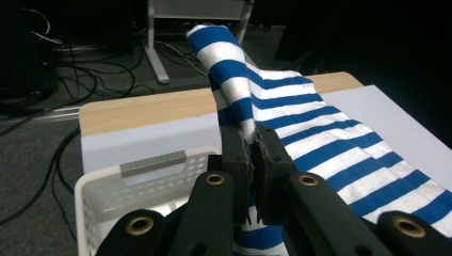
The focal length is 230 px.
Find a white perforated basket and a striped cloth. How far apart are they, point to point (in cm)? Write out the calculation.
White perforated basket: at (149, 184), depth ~ 30.5 cm
Striped cloth: at (362, 173), depth ~ 14.7 cm
Difference in the image plane ~ 19.3 cm
Depth difference = 30.5 - 14.7 = 15.8 cm
Straight-line distance = sqrt(difference in the image plane**2 + depth difference**2) = sqrt(19.3**2 + 15.8**2) = 24.9 cm
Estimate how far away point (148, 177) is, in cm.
30.3
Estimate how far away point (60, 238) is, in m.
0.84
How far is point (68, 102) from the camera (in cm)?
123.3
